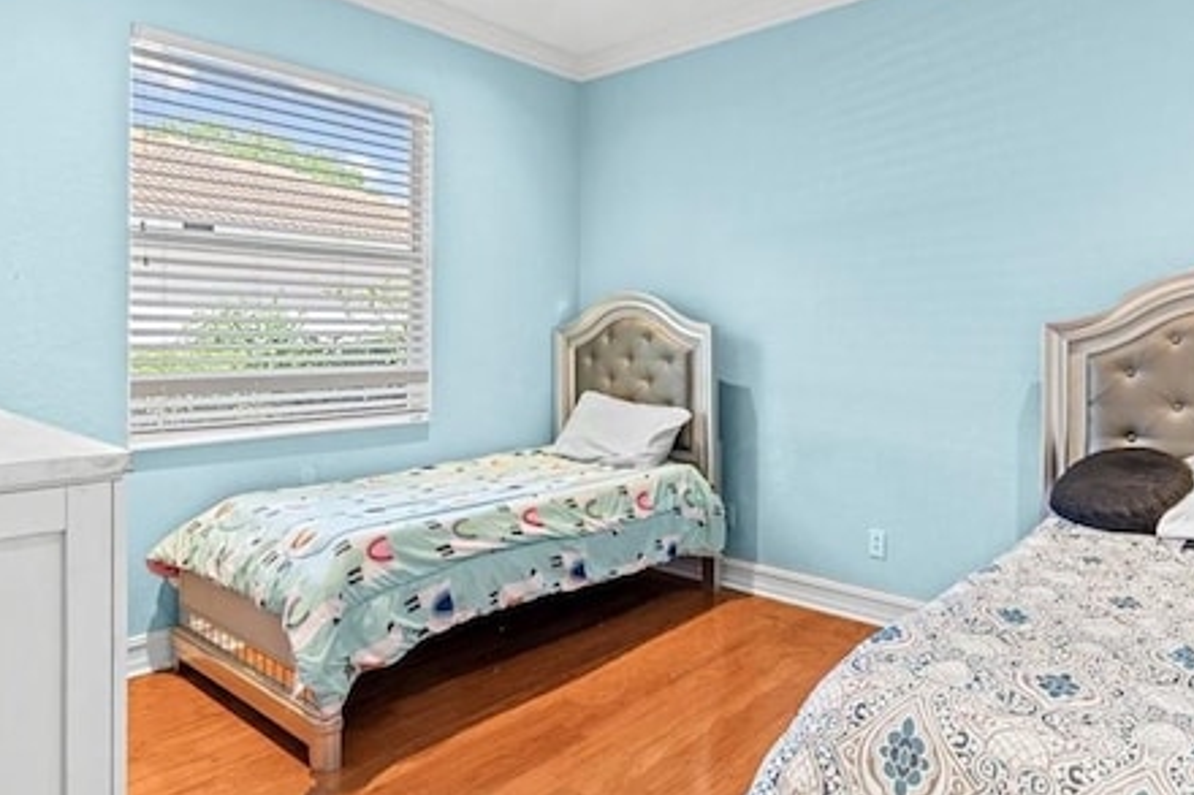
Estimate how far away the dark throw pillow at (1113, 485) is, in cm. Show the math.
Opposite edges: (1054, 481), (1189, 493)
True size ≈ 37.1 cm
Size in pixels = sqrt((1189 - 1054)^2 + (493 - 481)^2) = 136 px
Focal length ≈ 810 px
Distance from the camera = focal length * true size / size in pixels = 810 * 37.1 / 136 = 221.0 cm
